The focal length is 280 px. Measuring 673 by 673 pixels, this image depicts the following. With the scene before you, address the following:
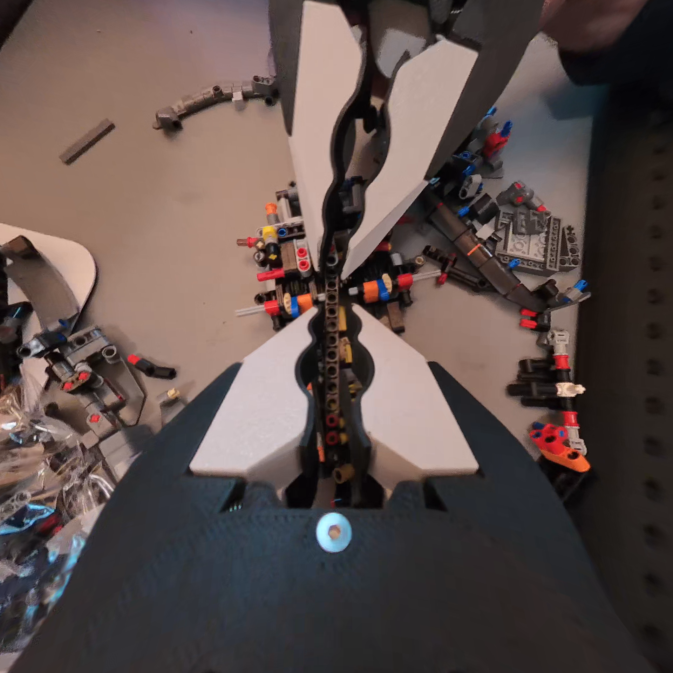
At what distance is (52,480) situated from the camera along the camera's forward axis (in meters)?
0.149

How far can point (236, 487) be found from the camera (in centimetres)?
6.0

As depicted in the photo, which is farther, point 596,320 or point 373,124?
point 373,124

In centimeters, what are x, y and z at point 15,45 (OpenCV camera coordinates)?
(-28.3, -25.7, 24.9)

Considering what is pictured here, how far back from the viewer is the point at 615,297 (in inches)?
6.79

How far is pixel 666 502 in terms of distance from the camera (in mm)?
144

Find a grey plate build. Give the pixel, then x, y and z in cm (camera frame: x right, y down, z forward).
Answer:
(535, 240), at (13.7, -6.6, 19.4)

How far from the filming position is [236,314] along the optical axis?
0.191 metres

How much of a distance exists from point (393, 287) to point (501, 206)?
0.115 metres

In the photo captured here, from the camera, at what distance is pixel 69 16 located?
0.839 ft

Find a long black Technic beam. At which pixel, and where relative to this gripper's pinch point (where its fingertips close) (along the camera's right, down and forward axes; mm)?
[330,349], offset (-3, 22, -11)

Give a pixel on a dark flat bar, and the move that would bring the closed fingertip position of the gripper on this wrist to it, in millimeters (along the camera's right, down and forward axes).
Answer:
[87, 140], offset (-195, -138, 69)

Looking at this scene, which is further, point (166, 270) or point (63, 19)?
point (63, 19)

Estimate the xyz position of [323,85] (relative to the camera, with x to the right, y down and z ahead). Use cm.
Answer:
(-0.5, -9.8, 11.1)

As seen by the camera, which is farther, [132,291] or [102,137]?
[102,137]

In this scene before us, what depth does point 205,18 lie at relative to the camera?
252mm

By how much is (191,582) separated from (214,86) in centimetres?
30.8

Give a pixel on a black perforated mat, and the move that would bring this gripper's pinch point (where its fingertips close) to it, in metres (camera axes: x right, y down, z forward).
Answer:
(637, 327), offset (0.175, 0.010, 0.013)

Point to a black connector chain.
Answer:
(546, 386)

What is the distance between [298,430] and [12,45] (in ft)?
1.414

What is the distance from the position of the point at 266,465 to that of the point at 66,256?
238 mm

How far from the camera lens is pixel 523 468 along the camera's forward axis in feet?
0.207
